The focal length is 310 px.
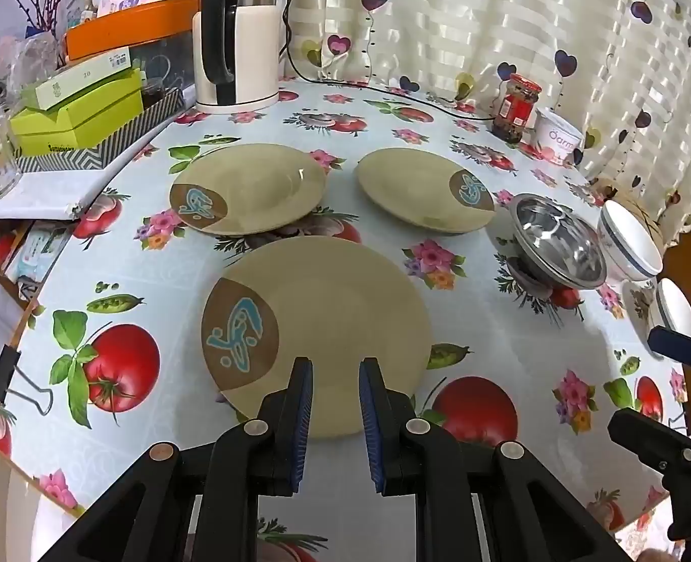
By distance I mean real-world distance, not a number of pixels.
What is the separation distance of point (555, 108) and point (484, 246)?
58.4 centimetres

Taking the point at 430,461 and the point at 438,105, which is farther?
the point at 438,105

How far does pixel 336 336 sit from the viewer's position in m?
0.201

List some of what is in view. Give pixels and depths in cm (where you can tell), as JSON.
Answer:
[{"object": "white bowl", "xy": [630, 240]}, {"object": "binder clip", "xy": [12, 379]}, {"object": "curtain", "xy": [537, 25]}, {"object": "steel bowl", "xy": [557, 242], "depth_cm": 29.3}, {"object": "kettle", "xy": [236, 40], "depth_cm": 32.3}]

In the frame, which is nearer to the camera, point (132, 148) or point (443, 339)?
point (443, 339)

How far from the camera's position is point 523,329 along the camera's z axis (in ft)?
0.750

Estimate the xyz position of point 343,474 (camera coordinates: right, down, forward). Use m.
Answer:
(0.000, 0.108, 0.150)

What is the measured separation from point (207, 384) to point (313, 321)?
0.267 feet

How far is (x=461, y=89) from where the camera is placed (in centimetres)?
55.7

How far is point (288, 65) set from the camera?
52.5 centimetres

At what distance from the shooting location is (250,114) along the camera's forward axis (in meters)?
0.410

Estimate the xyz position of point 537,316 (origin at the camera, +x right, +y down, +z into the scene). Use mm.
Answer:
(172, 30, 239)

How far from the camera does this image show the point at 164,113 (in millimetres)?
396

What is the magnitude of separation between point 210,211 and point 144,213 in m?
0.082

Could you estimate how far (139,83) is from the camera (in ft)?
1.088

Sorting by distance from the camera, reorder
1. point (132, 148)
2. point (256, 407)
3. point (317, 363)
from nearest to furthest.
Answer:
point (256, 407), point (317, 363), point (132, 148)

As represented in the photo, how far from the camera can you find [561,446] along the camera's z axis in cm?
16.6

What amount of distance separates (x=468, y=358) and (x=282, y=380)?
13.0 centimetres
